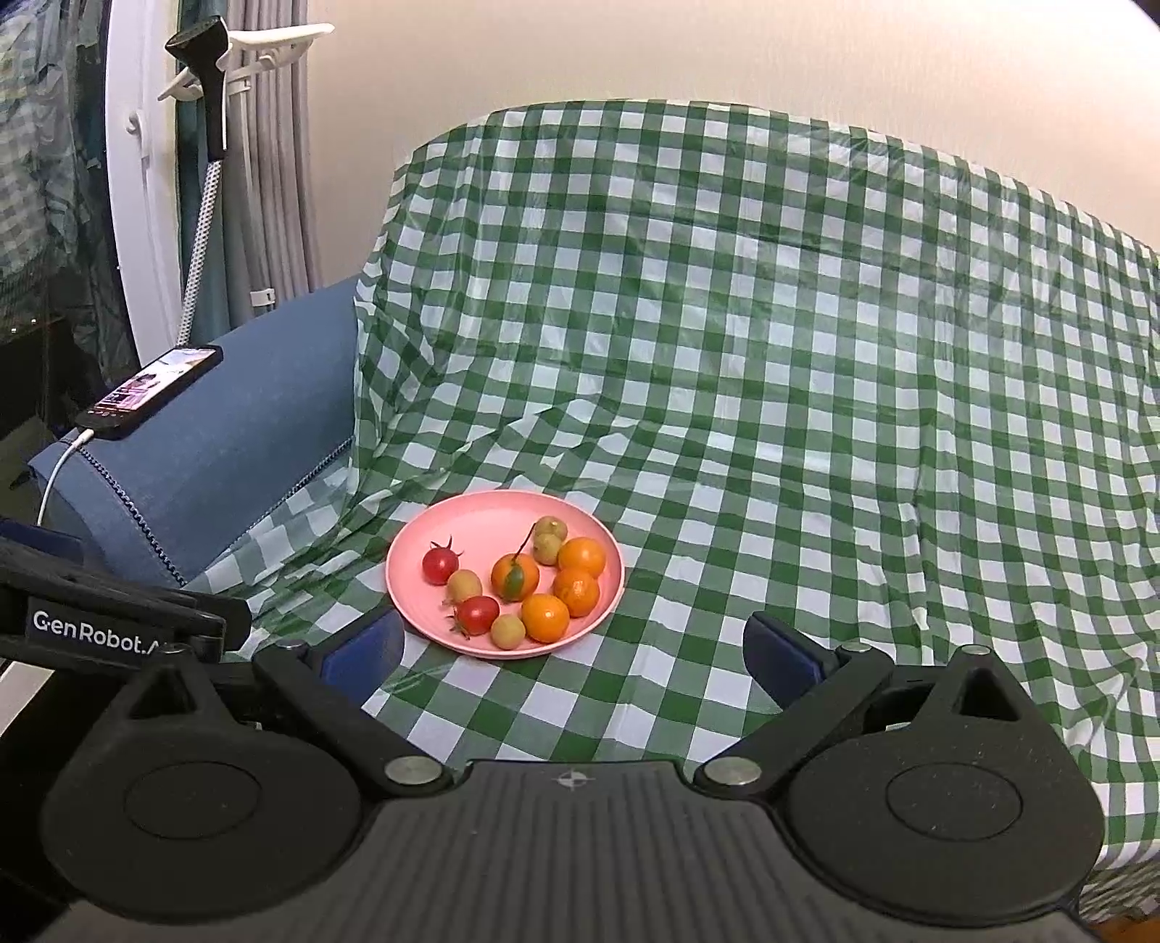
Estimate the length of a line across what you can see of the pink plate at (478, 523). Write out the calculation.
Physical size ≈ 19.7 cm
Edge pixels: (384, 574), (624, 574)
Size in the image = 624 − 384 = 240 px
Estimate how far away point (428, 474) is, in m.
0.56
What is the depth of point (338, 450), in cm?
55.5
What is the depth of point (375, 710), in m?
0.34
